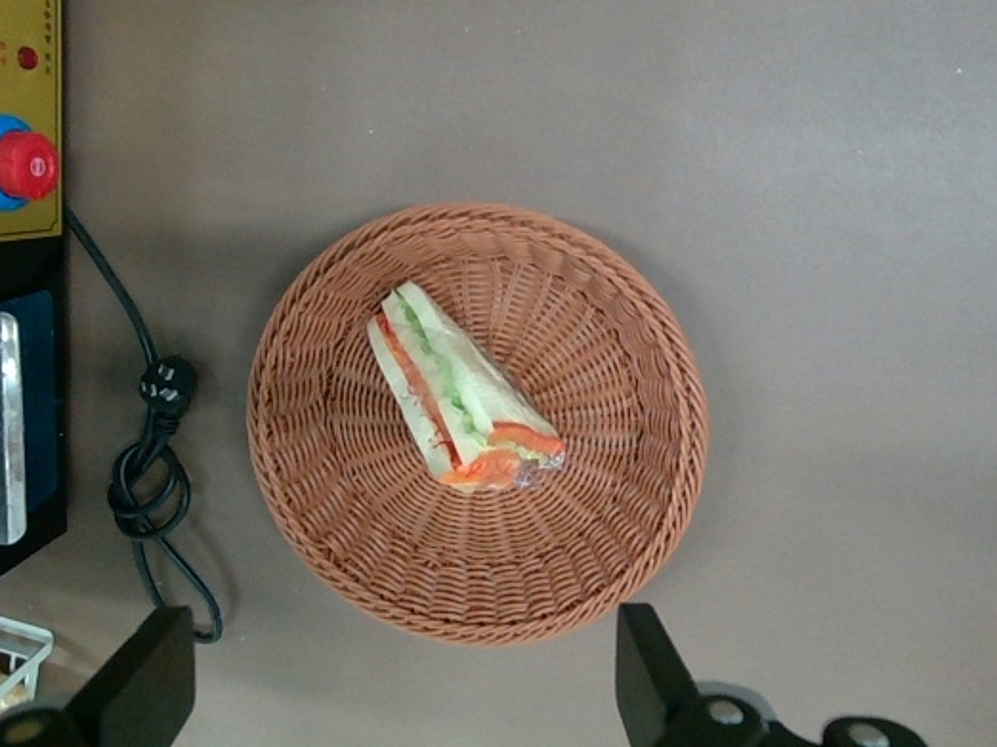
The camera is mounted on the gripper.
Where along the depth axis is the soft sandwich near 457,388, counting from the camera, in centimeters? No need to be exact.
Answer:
44 cm
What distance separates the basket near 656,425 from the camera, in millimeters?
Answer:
480 mm
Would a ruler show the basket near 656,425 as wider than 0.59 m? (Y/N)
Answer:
N
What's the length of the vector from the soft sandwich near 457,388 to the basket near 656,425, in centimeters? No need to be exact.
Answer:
14 cm
